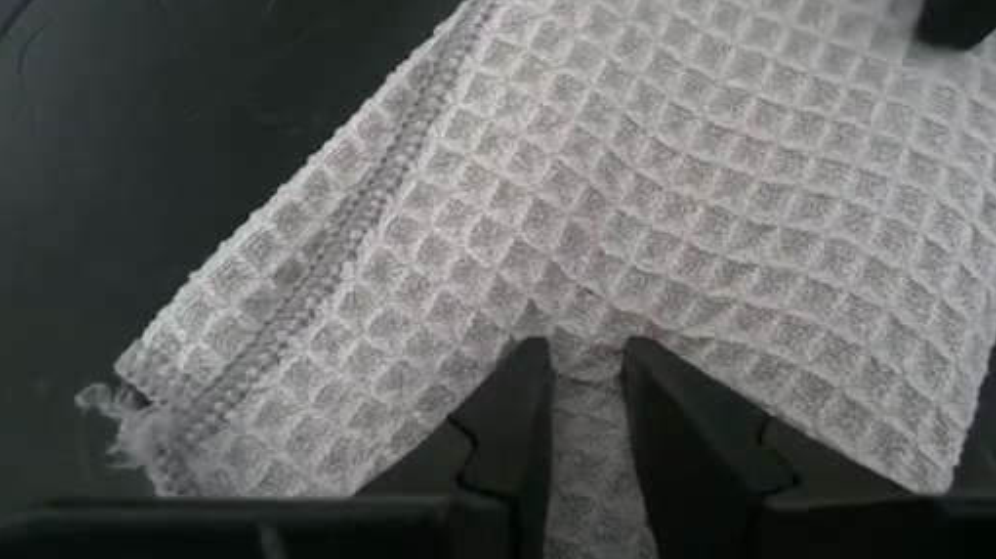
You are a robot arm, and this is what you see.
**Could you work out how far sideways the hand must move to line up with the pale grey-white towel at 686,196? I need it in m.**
right 0.019 m

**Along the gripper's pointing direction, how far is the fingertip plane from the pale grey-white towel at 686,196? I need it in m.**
about 0.022 m

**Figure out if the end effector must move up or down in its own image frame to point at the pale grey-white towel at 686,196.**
up

